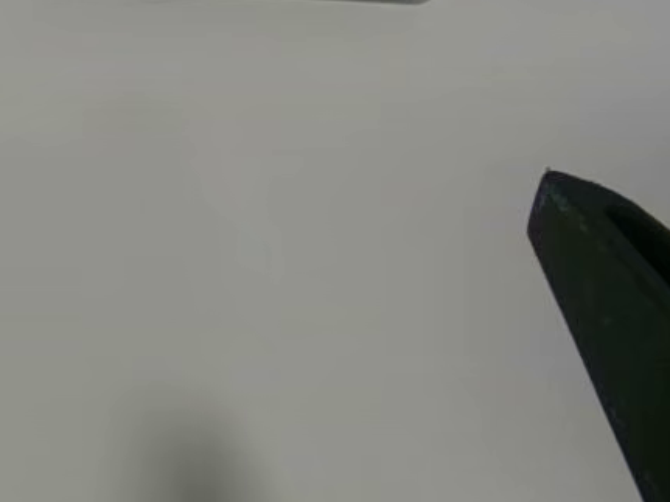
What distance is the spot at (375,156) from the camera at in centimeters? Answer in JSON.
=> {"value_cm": 26.7}
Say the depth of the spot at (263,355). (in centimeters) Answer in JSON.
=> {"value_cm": 22.2}
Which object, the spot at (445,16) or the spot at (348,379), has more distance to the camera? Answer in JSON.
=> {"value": "spot at (445,16)"}
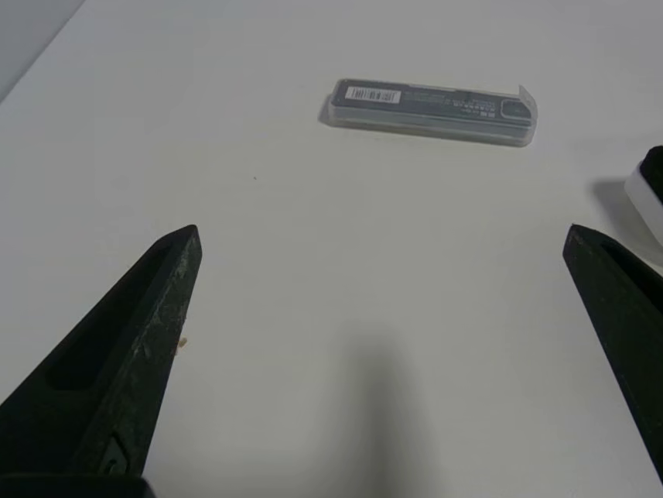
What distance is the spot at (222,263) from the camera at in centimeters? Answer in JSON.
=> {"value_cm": 25.5}
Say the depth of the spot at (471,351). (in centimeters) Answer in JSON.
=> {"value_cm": 21.7}
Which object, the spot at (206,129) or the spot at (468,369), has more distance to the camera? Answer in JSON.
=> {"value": "spot at (206,129)"}
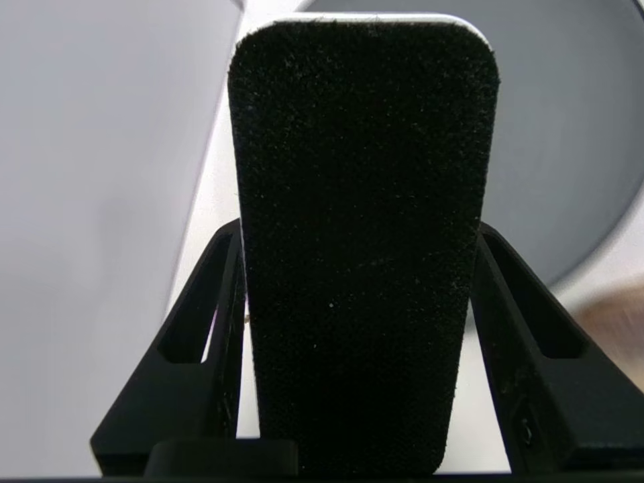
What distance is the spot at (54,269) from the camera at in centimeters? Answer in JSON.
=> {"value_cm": 28.5}
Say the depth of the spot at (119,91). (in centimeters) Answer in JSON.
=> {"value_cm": 29.3}
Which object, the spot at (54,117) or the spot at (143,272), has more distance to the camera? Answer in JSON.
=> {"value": "spot at (143,272)"}
